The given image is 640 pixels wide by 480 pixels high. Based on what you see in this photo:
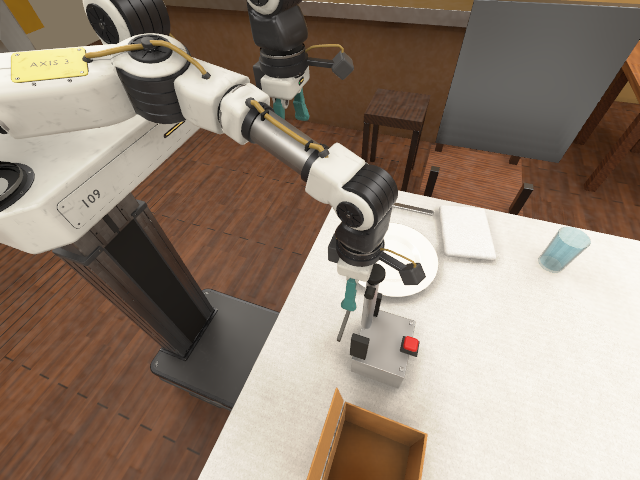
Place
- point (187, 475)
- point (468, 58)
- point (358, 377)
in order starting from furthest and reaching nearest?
point (187, 475), point (468, 58), point (358, 377)

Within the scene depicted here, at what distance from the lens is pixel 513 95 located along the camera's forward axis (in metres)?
1.00

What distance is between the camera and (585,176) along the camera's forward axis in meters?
2.20

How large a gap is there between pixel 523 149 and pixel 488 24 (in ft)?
1.43

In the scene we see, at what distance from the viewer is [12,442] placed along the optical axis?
1319 mm

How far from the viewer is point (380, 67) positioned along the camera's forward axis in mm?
2252

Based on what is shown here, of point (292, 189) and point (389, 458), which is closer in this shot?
point (389, 458)

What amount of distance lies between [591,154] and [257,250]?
8.303 feet

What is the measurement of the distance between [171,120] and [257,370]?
55.5 centimetres

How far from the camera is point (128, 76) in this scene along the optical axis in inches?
14.78

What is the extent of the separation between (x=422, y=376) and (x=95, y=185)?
28.39 inches

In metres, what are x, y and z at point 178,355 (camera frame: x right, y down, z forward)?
(-0.560, 0.457, 1.255)

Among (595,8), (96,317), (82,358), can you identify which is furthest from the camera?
(96,317)

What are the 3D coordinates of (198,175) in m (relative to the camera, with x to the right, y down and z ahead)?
(-0.916, -0.486, 2.391)

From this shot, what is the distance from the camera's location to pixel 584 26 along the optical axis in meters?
0.83

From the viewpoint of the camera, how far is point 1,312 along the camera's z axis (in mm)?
1713

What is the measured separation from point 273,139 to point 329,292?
0.54m

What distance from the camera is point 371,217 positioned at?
0.36 m

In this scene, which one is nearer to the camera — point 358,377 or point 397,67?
point 358,377

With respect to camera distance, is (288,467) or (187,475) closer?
(288,467)

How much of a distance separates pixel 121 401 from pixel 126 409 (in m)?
0.05

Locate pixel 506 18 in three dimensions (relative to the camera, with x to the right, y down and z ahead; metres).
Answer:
(0.512, -0.608, 0.870)

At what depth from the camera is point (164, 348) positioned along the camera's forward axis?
1272 mm
